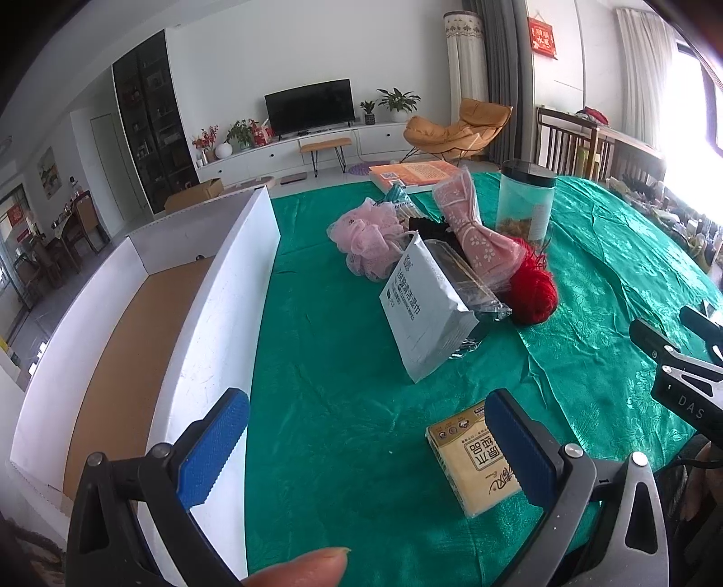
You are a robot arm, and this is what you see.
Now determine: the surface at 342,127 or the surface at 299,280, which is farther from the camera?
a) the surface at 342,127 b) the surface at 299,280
a
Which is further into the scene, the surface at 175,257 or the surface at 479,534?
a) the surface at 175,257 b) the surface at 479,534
a
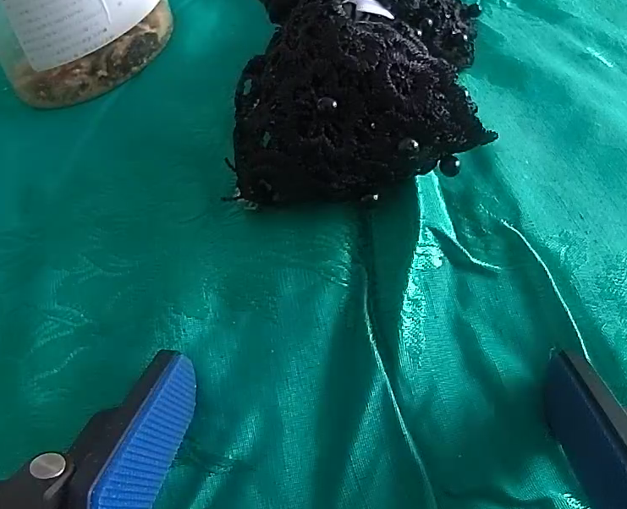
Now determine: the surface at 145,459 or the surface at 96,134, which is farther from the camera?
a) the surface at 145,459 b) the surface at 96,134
b
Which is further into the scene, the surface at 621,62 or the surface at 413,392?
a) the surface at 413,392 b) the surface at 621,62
b
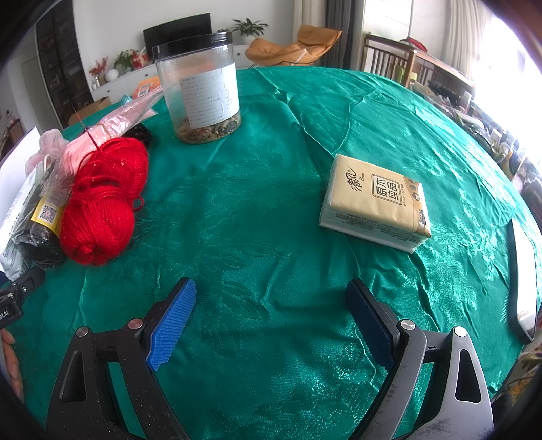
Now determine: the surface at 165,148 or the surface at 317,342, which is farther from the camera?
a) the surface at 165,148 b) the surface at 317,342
a
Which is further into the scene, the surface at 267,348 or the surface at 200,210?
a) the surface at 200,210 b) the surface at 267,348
a
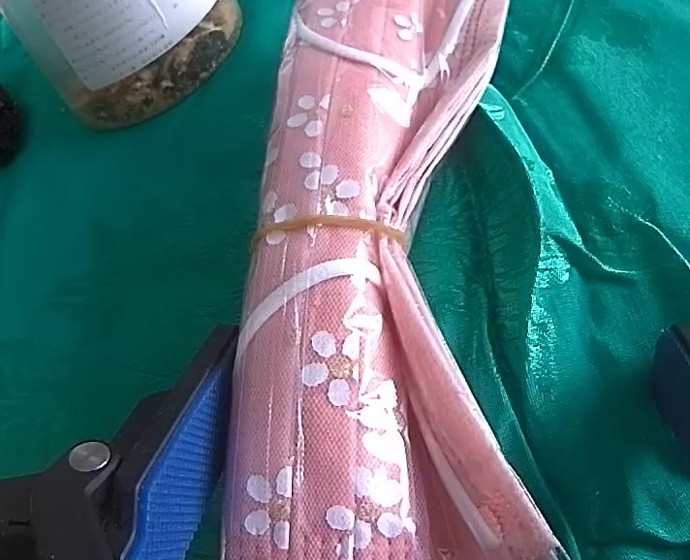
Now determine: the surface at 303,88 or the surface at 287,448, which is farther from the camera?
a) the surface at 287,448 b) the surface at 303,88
b
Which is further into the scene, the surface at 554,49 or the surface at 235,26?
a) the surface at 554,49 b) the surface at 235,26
b
